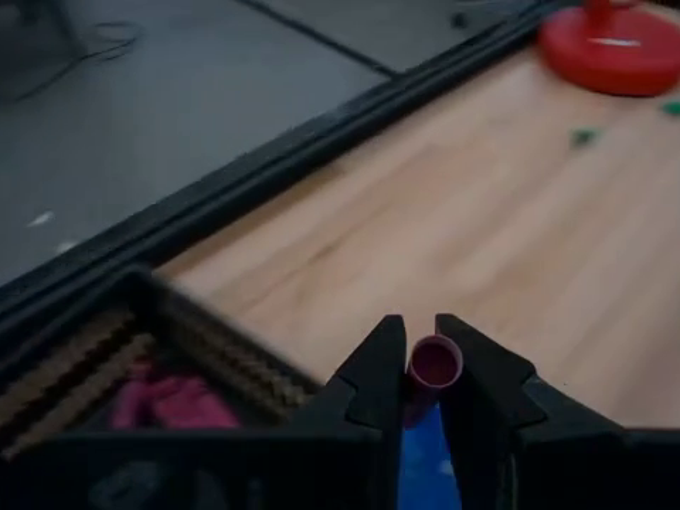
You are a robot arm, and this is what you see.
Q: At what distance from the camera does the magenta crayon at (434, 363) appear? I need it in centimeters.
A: 8.4
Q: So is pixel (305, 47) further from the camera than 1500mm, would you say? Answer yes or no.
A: Yes.
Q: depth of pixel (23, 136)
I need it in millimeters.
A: 1874
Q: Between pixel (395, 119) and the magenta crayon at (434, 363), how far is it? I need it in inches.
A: 13.2
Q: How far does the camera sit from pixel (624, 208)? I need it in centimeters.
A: 31.1
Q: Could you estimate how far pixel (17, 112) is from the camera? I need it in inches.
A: 78.2
